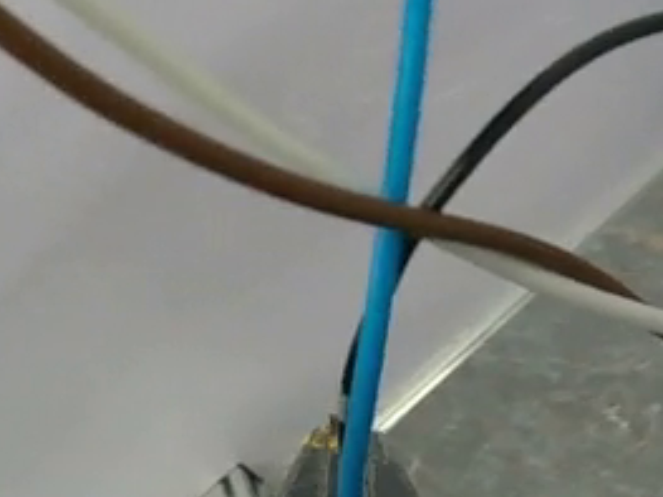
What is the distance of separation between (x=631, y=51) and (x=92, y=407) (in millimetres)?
446

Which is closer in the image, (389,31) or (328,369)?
(389,31)

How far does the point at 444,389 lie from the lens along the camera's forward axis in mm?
650

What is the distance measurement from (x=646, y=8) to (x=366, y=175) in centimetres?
22.4

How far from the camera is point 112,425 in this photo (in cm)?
68.9

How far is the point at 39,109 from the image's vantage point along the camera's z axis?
59.5 centimetres

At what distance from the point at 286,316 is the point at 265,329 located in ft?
0.055

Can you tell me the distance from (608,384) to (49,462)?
1.266ft

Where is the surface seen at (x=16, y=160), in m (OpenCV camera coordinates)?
(-0.189, -0.052, 0.603)

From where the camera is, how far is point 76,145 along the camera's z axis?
60.9 centimetres

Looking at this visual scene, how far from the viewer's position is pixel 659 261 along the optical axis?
599 mm

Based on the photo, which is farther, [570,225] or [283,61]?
[570,225]

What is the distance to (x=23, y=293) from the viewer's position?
2.082 ft

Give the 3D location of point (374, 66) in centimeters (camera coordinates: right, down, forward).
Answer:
(2.8, -11.6, 64.5)

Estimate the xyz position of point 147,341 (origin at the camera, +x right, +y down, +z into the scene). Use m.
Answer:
(-0.125, 0.064, 0.672)

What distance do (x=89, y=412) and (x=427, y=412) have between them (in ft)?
0.765

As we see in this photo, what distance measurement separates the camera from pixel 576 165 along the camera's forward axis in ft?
2.308

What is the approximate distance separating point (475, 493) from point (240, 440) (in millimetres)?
216

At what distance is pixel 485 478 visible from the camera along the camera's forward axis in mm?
574

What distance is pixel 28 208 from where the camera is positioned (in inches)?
24.23
